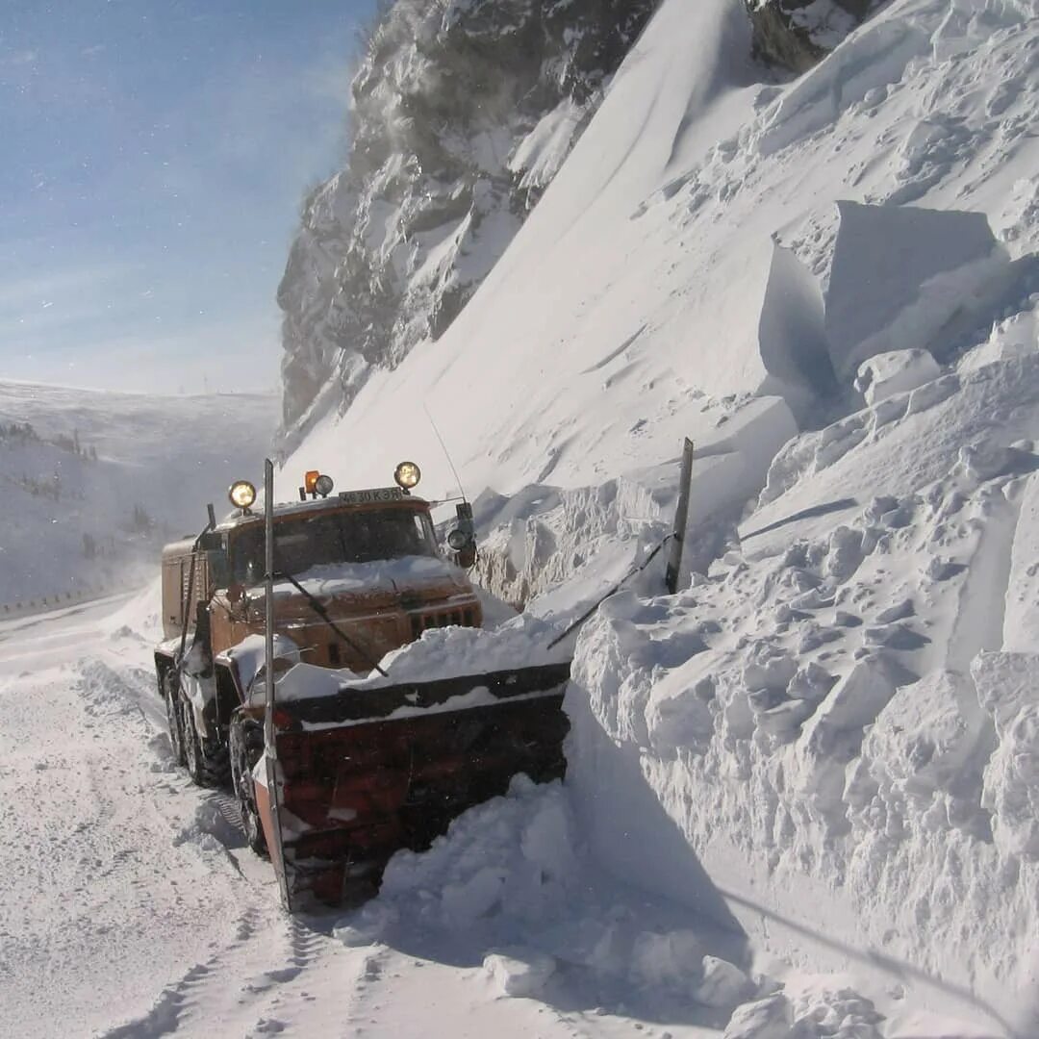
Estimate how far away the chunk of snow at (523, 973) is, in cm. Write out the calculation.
Edge pixels: (483, 972), (555, 967)
Physical size ≈ 28.4 cm
Apparent size = √((555 - 483)² + (972 - 967)²) = 72 px
Focal length ≈ 1080 px
Depth = focal length · physical size / apparent size = 1080 · 28.4 / 72 = 426.0 cm
